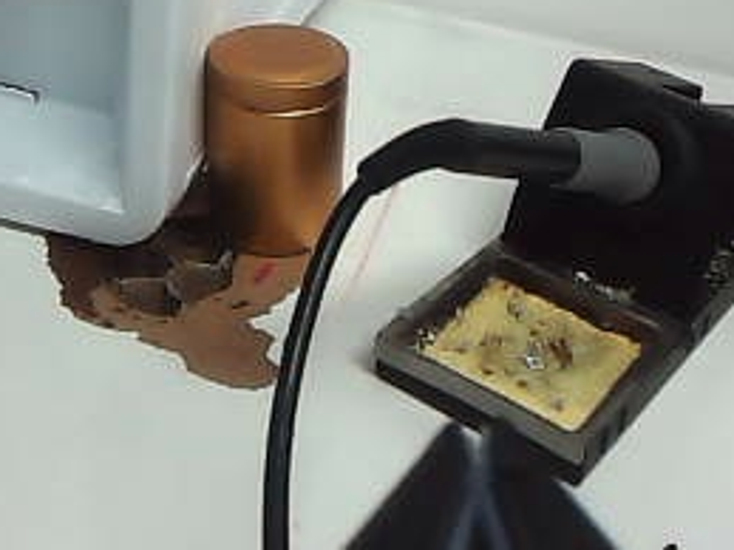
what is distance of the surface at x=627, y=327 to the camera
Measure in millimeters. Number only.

411

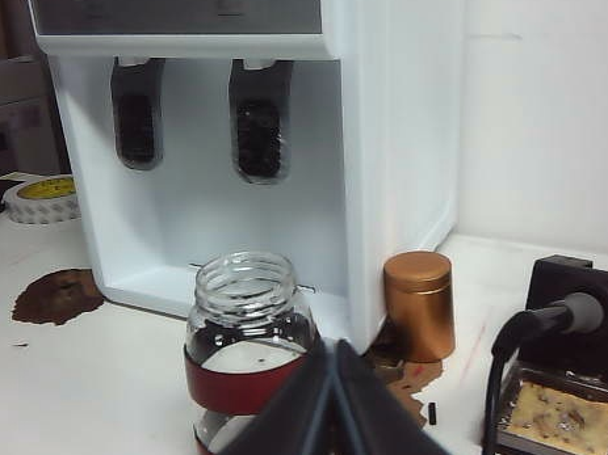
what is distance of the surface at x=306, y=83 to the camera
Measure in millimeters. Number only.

385

